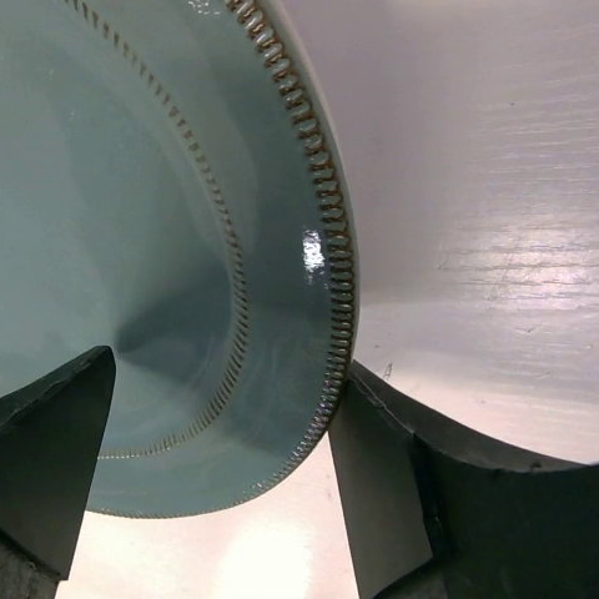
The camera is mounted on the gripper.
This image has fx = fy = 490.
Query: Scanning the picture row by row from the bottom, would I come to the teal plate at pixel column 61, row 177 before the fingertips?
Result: no
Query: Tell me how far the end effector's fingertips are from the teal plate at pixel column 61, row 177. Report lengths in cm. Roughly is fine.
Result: 7
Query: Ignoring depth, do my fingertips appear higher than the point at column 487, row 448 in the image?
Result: yes
